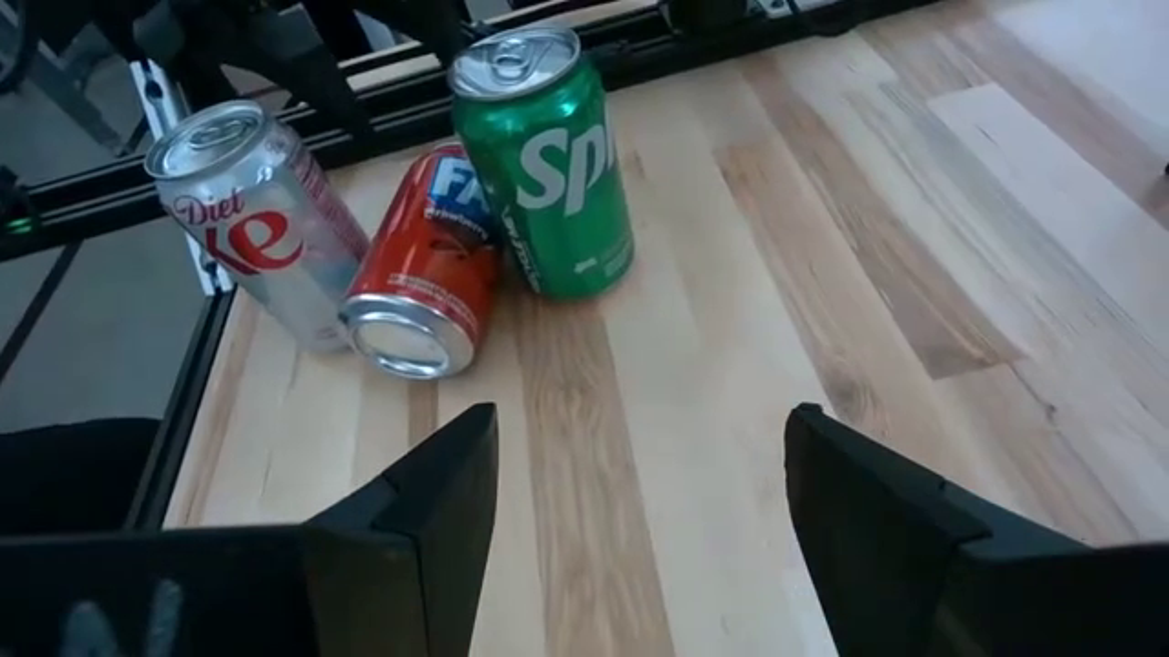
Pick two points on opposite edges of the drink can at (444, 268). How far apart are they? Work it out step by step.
Actual size: about 6.1 cm
Edges: (375, 235), (492, 291)
Apparent size = sqrt((492 - 375)^2 + (291 - 235)^2) = 130 px
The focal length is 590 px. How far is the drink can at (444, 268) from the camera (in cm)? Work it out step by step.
Distance = focal length * actual size / apparent size = 590 * 6.1 / 130 = 27.7 cm
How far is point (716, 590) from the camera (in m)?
0.217
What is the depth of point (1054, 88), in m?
0.342
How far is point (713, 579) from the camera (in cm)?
21.9
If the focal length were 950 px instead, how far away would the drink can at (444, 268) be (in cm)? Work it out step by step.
Distance = focal length * actual size / apparent size = 950 * 6.1 / 130 = 44.6 cm
